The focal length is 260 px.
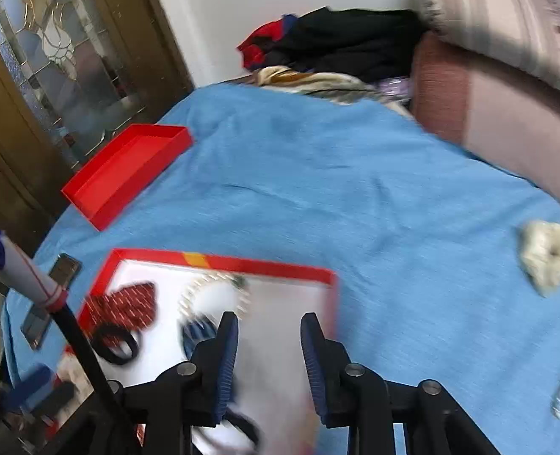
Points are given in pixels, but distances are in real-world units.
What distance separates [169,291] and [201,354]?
0.186 meters

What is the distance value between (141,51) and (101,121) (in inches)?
11.78

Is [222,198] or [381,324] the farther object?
[222,198]

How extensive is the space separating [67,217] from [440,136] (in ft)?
2.397

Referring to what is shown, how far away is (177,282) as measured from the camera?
25.1 centimetres

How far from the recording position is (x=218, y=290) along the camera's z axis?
237 mm

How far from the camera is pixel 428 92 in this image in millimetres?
358

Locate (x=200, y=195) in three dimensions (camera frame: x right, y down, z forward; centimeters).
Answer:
(-10.5, -4.4, 33.4)

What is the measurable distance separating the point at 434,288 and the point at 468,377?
9.1 cm

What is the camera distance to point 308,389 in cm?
17.1

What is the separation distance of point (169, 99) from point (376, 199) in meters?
0.936

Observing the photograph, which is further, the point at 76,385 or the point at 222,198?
the point at 222,198

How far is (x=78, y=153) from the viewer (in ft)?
2.097

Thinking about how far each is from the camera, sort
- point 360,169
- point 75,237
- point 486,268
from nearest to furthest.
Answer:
point 486,268
point 360,169
point 75,237

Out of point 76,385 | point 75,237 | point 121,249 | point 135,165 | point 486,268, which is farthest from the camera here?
point 135,165

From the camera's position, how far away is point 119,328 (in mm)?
192

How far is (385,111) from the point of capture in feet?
1.234

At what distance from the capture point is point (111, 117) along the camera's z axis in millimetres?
706

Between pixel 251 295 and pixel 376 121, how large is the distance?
0.325 m

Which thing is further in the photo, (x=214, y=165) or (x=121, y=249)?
(x=214, y=165)

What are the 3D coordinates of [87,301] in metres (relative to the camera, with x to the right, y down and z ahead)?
(-0.211, 0.076, 0.220)

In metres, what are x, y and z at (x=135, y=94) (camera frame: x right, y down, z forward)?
(-0.510, -0.499, 0.746)

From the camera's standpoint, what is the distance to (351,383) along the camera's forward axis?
0.220 feet
